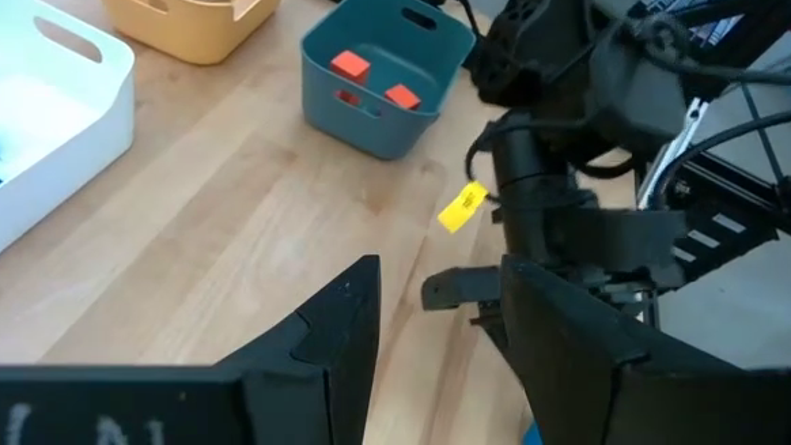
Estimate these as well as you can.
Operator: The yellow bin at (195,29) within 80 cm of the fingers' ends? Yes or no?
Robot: yes
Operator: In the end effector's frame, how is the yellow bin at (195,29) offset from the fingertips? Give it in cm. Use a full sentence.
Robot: The TCP reaches the yellow bin at (195,29) after a tool-frame translation of 19.8 cm left, 7.0 cm up and 34.0 cm forward.
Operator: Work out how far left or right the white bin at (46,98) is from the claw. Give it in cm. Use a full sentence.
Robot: The horizontal offset in the image from the tool tip to the white bin at (46,98) is 30.1 cm left.
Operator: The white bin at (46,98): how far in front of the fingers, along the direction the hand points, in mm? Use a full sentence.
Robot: The axial distance from the jaws to the white bin at (46,98) is 271 mm.
